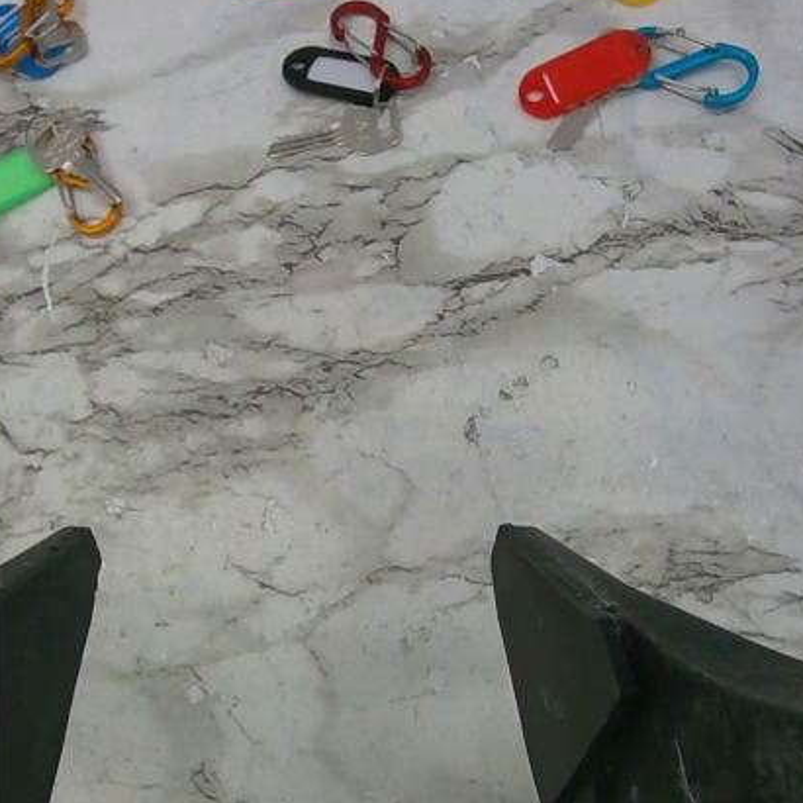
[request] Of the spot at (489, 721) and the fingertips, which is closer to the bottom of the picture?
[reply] The spot at (489, 721)
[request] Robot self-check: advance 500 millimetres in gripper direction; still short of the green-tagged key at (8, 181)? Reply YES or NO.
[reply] NO
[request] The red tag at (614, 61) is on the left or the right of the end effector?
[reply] Right
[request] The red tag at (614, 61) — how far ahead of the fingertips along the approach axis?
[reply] Approximately 205 millimetres
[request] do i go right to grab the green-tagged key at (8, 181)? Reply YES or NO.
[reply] NO
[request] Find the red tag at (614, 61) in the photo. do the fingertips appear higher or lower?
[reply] Lower
